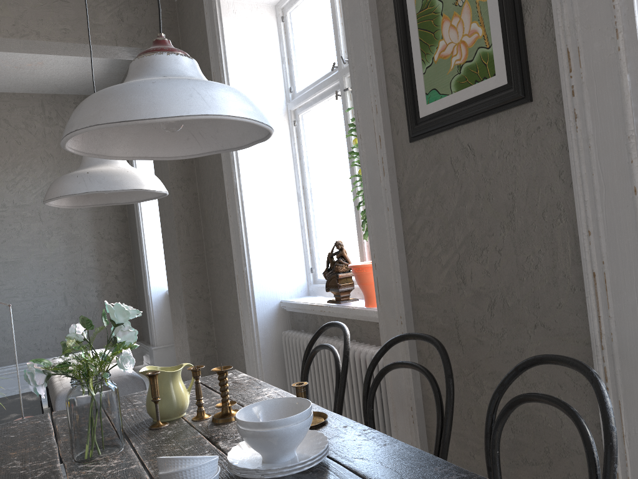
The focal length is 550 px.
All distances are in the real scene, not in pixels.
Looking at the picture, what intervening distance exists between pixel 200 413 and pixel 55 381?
2868 millimetres

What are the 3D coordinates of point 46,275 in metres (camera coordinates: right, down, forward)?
(-3.37, 0.41, 6.27)

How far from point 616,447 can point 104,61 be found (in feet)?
19.1

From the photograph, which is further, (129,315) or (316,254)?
(316,254)

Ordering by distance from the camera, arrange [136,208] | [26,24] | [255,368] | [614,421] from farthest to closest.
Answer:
[136,208]
[26,24]
[255,368]
[614,421]

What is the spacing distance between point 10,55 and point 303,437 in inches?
212

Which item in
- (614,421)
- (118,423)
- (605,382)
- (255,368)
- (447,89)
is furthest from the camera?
(255,368)

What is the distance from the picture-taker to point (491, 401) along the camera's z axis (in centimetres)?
139

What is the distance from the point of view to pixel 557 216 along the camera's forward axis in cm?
142

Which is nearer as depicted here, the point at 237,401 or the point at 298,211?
the point at 237,401

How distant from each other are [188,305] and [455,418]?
8.72ft

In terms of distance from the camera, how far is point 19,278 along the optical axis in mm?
6133

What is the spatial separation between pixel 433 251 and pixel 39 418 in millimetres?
1516

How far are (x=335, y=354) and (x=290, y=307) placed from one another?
128 centimetres

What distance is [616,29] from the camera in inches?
47.5

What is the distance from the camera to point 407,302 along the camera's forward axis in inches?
78.3

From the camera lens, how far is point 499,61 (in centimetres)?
152

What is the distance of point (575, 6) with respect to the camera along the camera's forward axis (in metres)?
1.29

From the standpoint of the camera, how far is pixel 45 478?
4.55ft

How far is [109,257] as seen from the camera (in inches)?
260

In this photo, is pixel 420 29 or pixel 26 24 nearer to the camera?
pixel 420 29

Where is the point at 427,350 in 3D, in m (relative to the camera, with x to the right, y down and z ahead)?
(0.30, 0.39, 1.94)

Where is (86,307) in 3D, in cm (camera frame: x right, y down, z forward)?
(-300, 80, 646)
